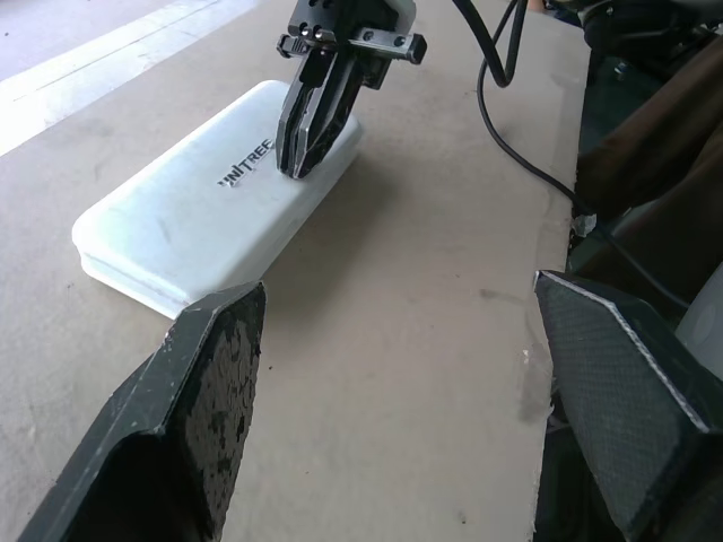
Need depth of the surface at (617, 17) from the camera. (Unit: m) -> It's about 0.291 metres away.
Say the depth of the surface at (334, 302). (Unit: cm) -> 23.5 centimetres, roughly.
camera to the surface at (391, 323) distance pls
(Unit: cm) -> 23.5 centimetres, roughly.
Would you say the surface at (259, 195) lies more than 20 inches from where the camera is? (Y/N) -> N.
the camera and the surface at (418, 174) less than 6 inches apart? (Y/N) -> N.
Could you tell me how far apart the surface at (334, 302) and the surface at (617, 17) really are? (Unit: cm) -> Approximately 26.6 centimetres.
